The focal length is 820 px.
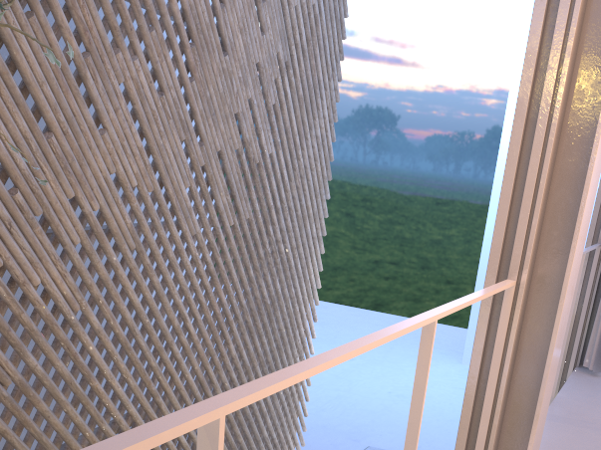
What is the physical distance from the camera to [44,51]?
274cm

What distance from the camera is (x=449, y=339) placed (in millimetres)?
11338

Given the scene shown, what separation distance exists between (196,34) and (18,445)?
5.86 ft

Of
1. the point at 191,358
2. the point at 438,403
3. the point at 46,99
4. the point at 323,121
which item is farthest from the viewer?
the point at 438,403

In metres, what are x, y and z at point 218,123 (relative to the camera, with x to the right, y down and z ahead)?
(-0.34, -0.39, 3.96)

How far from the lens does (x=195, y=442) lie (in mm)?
3956

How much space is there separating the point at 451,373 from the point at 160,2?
670 cm

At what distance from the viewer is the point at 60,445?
2944mm

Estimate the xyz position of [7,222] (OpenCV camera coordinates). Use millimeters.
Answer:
(-829, 12, 2573)

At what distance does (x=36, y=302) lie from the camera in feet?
8.88

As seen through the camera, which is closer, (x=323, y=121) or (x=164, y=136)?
(x=164, y=136)

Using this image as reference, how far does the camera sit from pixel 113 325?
316 centimetres

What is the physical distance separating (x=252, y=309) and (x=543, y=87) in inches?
123

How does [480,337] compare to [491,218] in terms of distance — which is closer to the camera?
[480,337]

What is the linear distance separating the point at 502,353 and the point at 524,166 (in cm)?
34

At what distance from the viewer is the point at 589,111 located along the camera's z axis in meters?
1.62

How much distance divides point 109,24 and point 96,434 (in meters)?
1.40

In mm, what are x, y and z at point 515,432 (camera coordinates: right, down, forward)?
(448, 410, 1669)

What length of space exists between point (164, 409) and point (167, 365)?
7.5 inches

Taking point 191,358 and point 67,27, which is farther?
point 191,358

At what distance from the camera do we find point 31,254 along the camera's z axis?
2.67 meters

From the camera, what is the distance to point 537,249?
165 centimetres

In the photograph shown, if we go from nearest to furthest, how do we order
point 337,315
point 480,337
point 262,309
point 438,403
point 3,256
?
point 480,337
point 3,256
point 262,309
point 438,403
point 337,315
